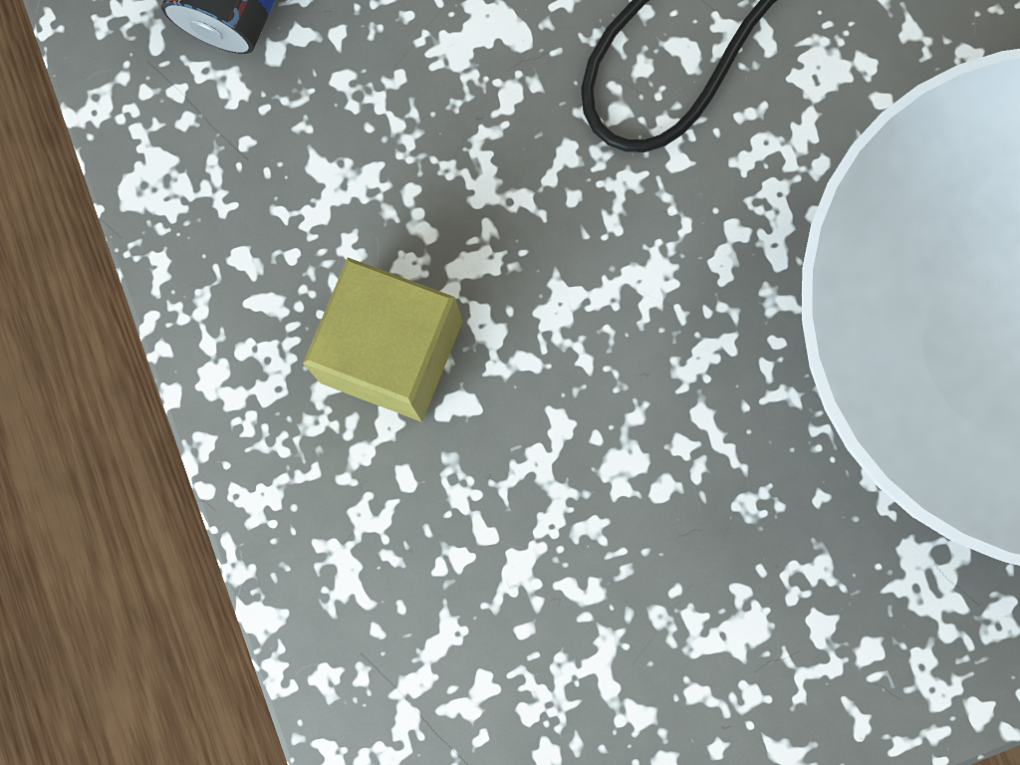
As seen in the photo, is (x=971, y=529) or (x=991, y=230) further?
(x=991, y=230)

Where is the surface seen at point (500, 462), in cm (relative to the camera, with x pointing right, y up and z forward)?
(-0.3, -2.6, 50.3)

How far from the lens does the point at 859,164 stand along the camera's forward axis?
46.4 cm

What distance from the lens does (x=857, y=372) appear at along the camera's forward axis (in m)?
0.485

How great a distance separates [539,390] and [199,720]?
0.921 metres

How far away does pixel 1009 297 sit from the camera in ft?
1.646

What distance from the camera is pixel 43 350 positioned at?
140.5cm

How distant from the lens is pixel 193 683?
134.2 centimetres

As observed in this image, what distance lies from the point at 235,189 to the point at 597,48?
132mm

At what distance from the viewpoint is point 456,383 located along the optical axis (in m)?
0.509

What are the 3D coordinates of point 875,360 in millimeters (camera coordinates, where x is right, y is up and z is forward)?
(116, 7, 493)

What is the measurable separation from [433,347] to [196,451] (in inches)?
3.63

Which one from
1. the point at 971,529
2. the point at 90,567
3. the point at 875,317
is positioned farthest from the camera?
the point at 90,567

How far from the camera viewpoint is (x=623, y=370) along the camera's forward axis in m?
0.507

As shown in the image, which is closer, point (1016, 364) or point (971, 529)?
point (971, 529)

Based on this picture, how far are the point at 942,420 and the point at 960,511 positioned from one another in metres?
0.038

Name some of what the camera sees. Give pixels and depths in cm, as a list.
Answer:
- cube (383, 339): 47.5 cm

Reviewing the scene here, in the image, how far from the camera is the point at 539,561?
0.497 metres
